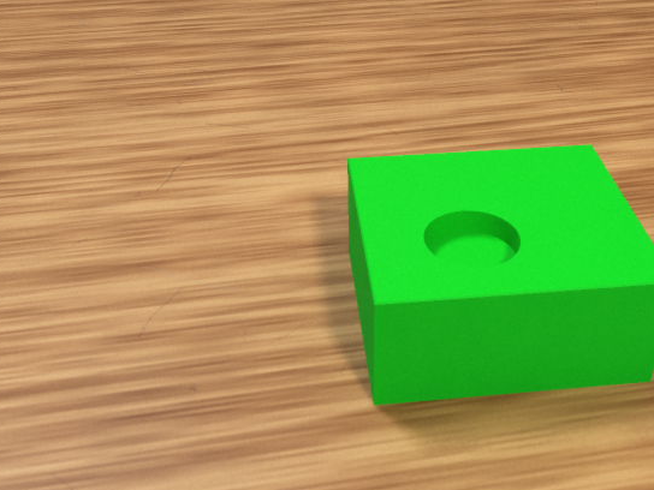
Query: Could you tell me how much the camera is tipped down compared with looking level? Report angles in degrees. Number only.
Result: 37
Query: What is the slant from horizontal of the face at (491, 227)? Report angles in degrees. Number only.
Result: 89
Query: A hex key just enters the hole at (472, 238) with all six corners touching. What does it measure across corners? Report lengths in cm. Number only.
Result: 2.8
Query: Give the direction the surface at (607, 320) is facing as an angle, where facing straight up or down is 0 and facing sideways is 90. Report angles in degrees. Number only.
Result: 90
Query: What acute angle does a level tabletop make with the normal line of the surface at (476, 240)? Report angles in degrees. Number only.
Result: 90
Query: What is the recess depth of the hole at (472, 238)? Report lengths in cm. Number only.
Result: 0.8
